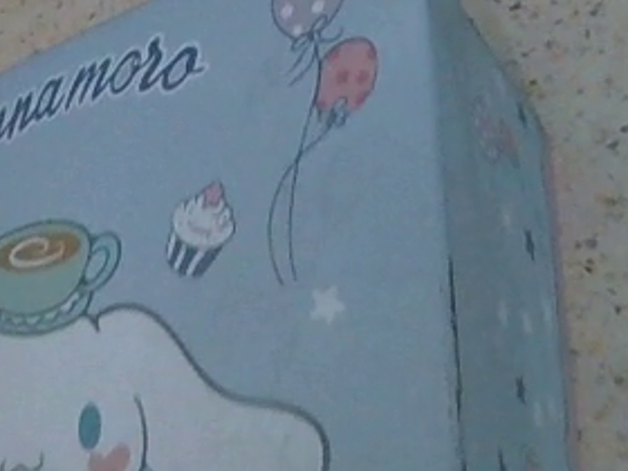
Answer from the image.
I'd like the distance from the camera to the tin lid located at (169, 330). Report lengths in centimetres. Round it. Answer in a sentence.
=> Seen from the camera, the tin lid located at (169, 330) lies at a depth of 15 centimeters.
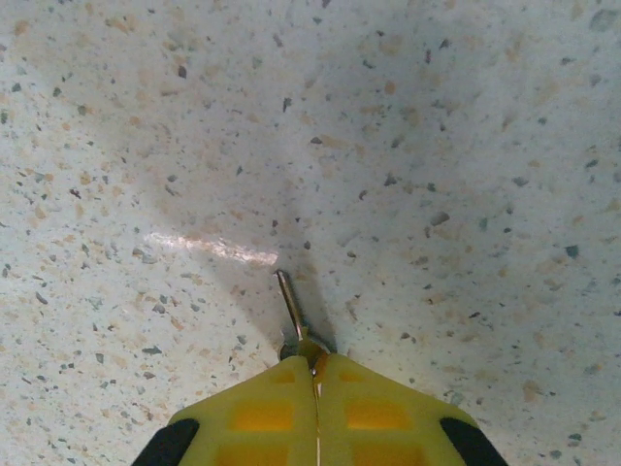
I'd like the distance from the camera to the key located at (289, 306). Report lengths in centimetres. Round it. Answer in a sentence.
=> Seen from the camera, the key located at (289, 306) lies at a depth of 9 centimeters.
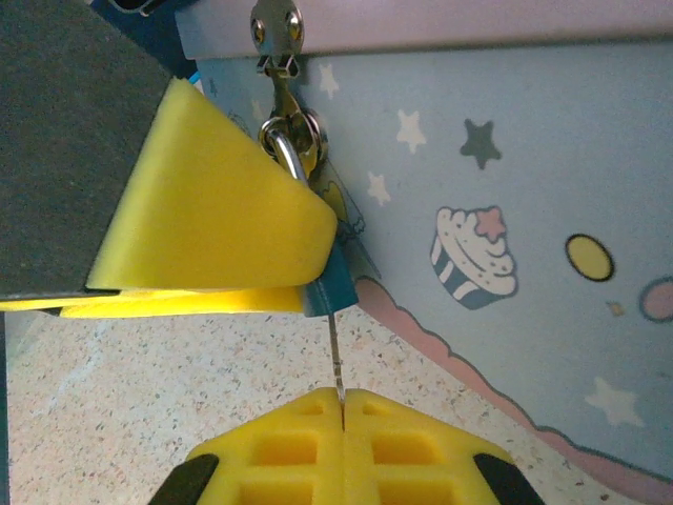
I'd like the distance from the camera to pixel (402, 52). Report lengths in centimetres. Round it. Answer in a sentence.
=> Seen from the camera, pixel (402, 52) lies at a depth of 6 centimeters.
